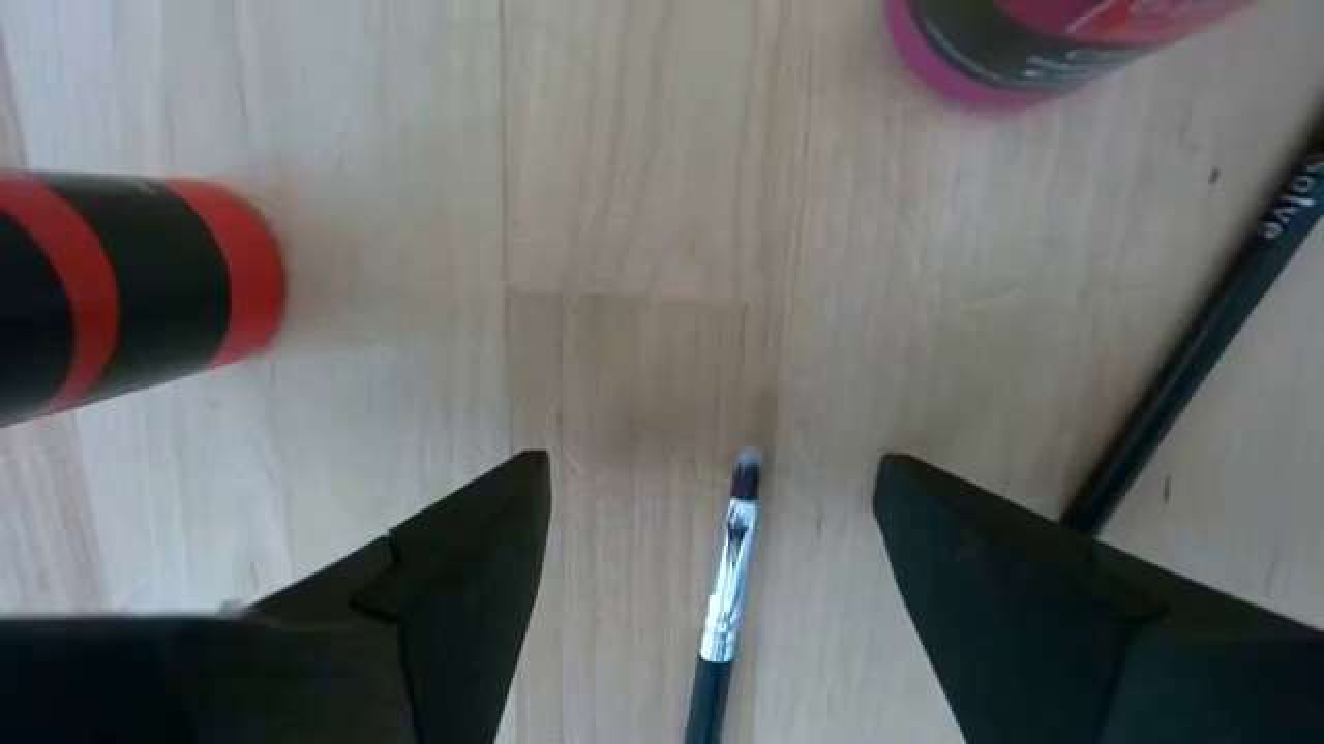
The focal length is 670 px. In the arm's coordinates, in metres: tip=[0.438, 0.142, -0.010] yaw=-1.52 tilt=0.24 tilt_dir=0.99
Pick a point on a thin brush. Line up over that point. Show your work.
Thin brush: pixel (723, 600)
Spot straight below the gripper: (725, 476)
Gap right in the picture ≈ 0.000 m
Gap up in the picture ≈ -0.023 m
Picture right, in the arm's axes = (cos(yaw), sin(yaw)) = (cos(-1.52), sin(-1.52)) = (0.051, -0.999)
Picture up, in the arm's axes = (-sin(yaw), cos(yaw)) = (0.999, 0.051)
Move = gap right * picture right + gap up * picture up = 0.000 * (0.051, -0.999) + (-0.023) * (0.999, 0.051) = (-0.023, -0.001) m
New position = tip + move = (0.438, 0.142) + (-0.023, -0.001) = (0.415, 0.141) m
Length of the move = sqrt((-0.023)^2 + (-0.001)^2) = 0.023 m
Lined up before the move (within 0.02 m)? 0.023 >= 0.02, so no
